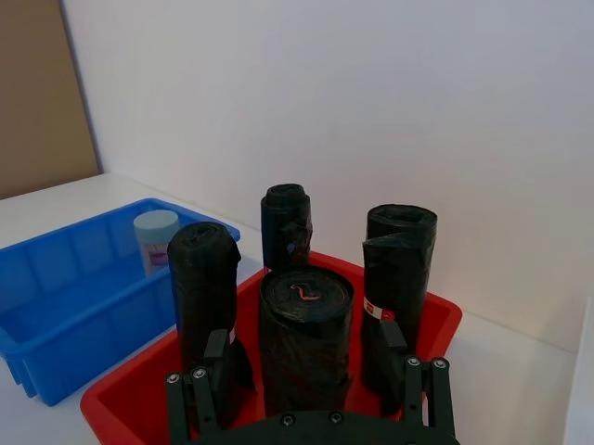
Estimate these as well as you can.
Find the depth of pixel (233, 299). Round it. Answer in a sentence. Its depth is about 0.23 metres.
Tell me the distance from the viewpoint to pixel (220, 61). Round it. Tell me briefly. Approximately 0.50 metres.
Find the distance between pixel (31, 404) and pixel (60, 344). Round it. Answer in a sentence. The distance is about 0.07 metres.
